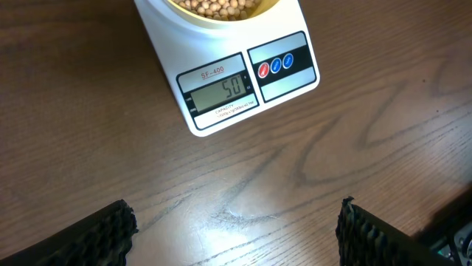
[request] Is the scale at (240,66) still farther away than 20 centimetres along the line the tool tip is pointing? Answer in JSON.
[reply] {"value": false}
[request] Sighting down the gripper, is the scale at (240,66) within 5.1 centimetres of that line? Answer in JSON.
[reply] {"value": true}
